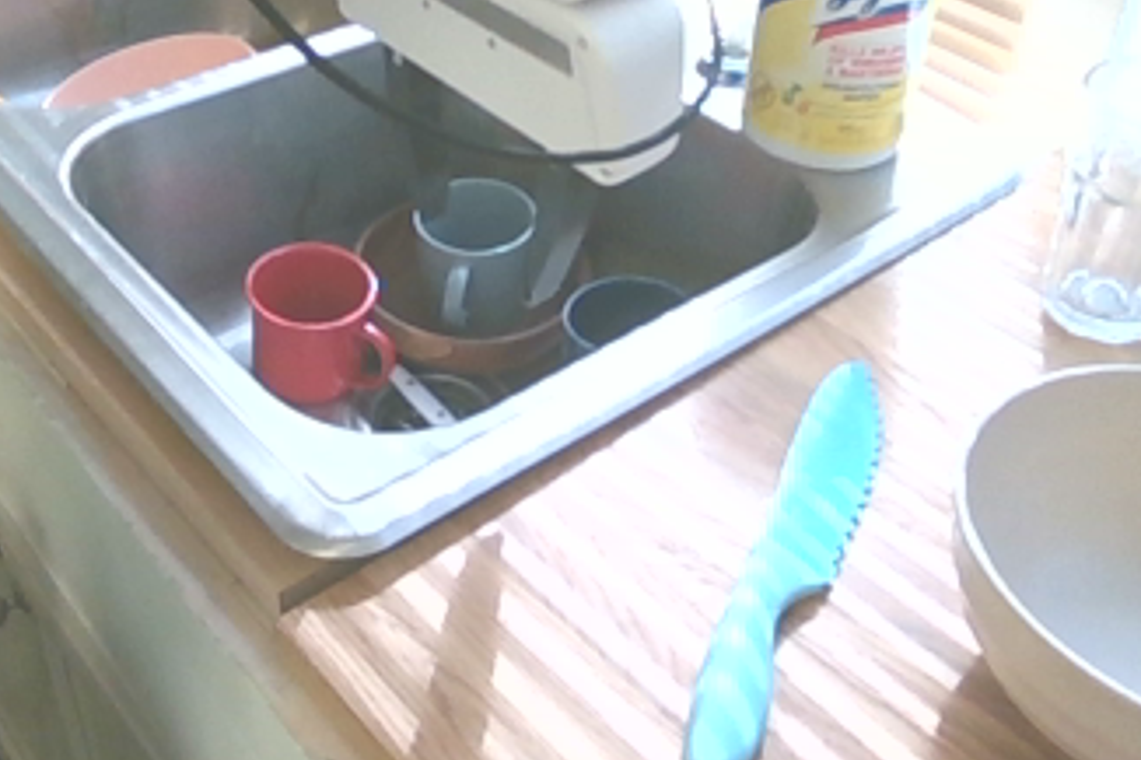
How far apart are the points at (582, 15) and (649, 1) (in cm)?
2.9
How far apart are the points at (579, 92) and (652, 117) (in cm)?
3.0
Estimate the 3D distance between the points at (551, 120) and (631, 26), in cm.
6.1
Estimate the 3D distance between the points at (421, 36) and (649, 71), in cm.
12.9
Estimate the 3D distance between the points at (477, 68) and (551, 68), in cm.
5.0
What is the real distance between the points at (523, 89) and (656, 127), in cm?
6.1
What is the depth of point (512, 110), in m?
0.577
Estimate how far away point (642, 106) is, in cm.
52.4
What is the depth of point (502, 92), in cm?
57.7
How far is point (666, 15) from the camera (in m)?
0.518
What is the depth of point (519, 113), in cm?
57.3
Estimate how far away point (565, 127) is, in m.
0.551
